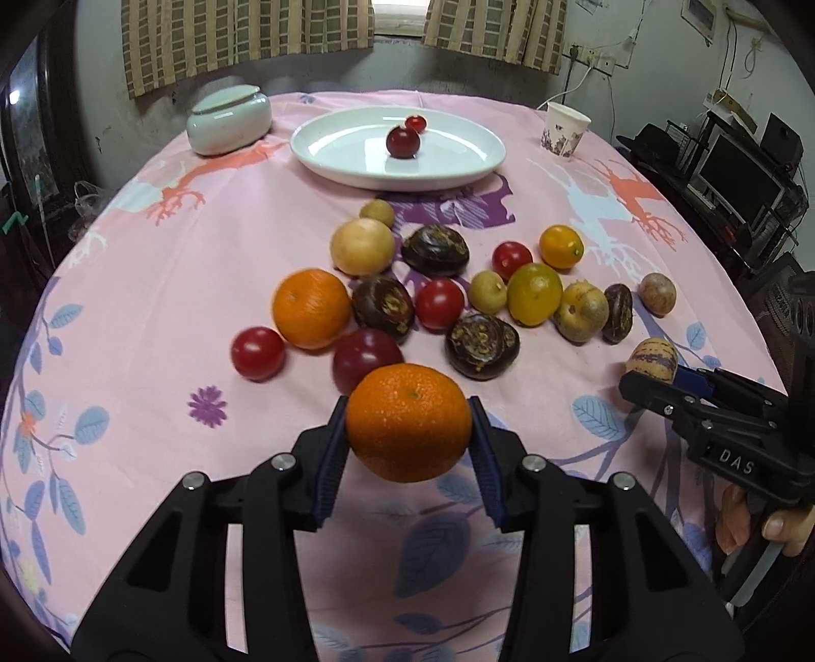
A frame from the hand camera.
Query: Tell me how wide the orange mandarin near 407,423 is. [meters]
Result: 0.043 meters
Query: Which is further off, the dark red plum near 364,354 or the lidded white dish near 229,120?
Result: The lidded white dish
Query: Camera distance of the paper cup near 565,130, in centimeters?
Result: 35.3 centimeters
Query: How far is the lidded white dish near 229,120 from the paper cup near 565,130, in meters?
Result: 0.477 meters
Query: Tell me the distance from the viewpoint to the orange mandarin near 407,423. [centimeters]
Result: 9.4 centimeters
